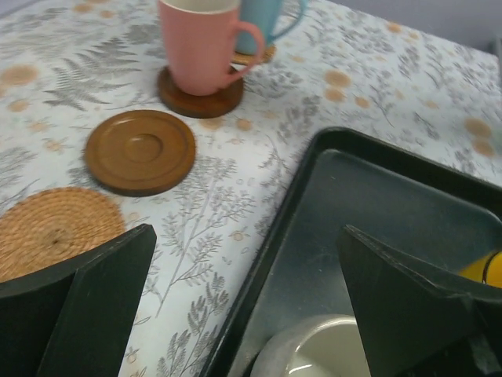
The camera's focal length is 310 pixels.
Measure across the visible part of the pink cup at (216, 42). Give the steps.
Real size ~ 10.3 cm
Edges: (166, 50), (262, 35)
Size in the image = sqrt((262 - 166)**2 + (50 - 35)**2) = 97 px
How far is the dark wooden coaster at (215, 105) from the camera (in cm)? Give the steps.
Real size ~ 9.8 cm
Edges: (158, 89), (240, 101)
Size in the image = sqrt((240 - 158)**2 + (101 - 89)**2) = 83 px
Distance from the camera = focal length * real size / size in the image = 310 * 9.8 / 83 = 36.6 cm
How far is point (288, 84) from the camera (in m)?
0.416
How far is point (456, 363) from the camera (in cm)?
6.7
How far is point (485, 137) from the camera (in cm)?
40.4
